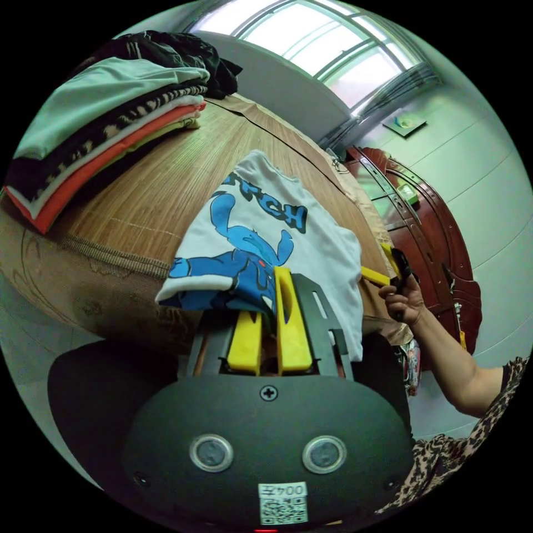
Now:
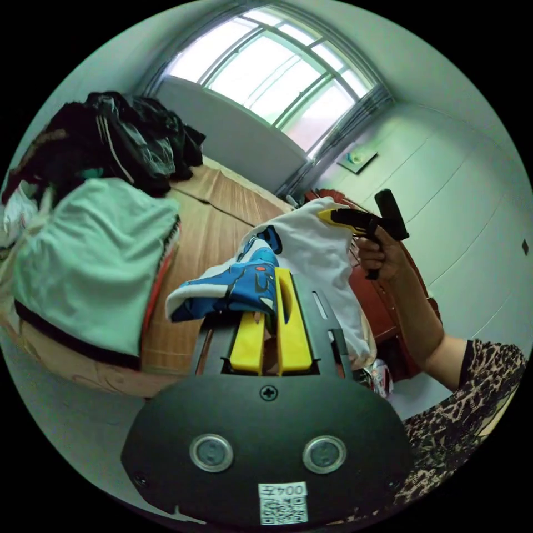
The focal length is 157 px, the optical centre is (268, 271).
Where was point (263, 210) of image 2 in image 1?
[303, 146]
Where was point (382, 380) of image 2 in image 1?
[417, 364]
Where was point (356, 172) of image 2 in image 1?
[403, 136]
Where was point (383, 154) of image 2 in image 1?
[431, 125]
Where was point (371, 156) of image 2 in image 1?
[419, 124]
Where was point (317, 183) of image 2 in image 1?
[361, 141]
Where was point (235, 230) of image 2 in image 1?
[272, 143]
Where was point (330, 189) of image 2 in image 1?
[375, 148]
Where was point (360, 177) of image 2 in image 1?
[408, 141]
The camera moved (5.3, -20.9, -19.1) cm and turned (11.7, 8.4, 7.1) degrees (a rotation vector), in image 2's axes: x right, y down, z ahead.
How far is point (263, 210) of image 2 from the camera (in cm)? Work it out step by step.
In image 1: (303, 146)
Lens distortion: too large to triangulate
Estimated depth: about 133.4 cm
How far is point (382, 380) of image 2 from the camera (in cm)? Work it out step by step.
In image 1: (417, 364)
Lens distortion: too large to triangulate
Estimated depth: about 74.9 cm
